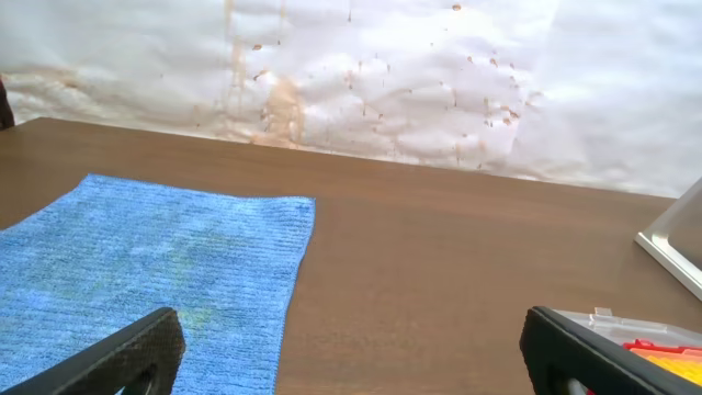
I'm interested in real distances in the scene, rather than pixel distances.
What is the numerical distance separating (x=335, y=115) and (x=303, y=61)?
0.099 metres

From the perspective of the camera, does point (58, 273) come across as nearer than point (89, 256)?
Yes

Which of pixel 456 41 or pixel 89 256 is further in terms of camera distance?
pixel 456 41

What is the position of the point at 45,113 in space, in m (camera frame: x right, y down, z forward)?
(-0.532, -0.152, 0.628)

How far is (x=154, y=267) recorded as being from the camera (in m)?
0.338

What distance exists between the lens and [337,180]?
1.778 ft

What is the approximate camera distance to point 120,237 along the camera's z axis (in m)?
0.369

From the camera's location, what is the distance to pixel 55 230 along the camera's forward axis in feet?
1.201

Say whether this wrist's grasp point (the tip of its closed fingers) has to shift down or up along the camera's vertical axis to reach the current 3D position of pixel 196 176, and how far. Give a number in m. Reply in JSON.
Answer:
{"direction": "up", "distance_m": 0.068}

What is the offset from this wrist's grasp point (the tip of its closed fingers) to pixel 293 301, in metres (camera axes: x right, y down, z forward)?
(-0.047, 0.058, 0.230)

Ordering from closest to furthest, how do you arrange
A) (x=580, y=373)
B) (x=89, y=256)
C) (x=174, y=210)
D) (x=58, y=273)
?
(x=580, y=373)
(x=58, y=273)
(x=89, y=256)
(x=174, y=210)

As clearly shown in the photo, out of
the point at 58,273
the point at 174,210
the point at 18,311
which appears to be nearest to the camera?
the point at 18,311

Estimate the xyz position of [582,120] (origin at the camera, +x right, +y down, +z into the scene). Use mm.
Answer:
(395, -130, 583)

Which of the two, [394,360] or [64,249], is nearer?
[394,360]

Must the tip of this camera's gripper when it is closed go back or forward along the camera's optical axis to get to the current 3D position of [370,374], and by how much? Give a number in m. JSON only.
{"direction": "forward", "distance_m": 0.176}

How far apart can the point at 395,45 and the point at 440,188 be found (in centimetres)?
23.1

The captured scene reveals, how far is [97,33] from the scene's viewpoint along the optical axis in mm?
560

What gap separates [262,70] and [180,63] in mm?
135

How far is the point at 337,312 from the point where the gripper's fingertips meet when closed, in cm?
23.5

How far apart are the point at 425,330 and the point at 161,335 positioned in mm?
266

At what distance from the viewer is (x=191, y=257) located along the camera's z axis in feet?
1.169

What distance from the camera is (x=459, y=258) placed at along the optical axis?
16.12 inches

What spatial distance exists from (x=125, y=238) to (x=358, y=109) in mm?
386

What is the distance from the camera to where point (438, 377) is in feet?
0.906

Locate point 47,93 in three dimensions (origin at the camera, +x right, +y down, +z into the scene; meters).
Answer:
(-0.513, -0.182, 0.610)

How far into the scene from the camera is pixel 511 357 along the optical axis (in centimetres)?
30.1
